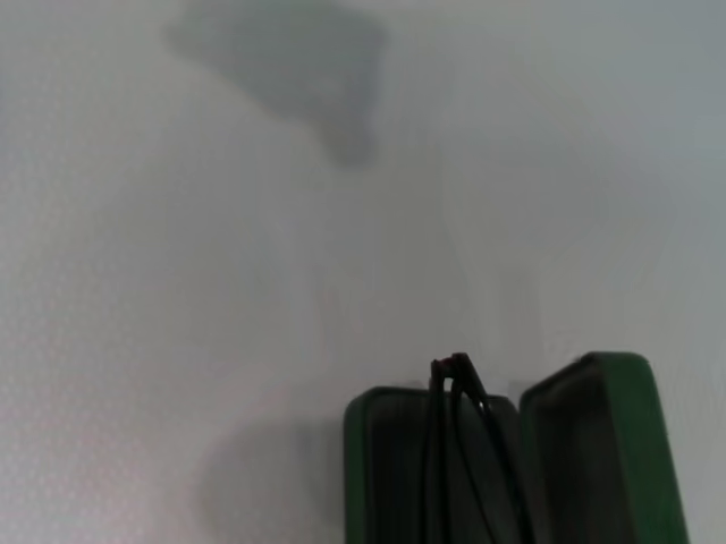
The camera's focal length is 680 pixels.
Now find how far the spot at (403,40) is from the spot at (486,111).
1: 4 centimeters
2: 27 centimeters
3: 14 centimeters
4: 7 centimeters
1
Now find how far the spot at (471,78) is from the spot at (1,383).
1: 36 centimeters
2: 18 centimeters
2
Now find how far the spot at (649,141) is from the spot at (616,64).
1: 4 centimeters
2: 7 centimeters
1
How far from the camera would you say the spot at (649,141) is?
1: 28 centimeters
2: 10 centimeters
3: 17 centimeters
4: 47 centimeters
1
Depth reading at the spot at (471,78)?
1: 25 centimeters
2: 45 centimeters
1
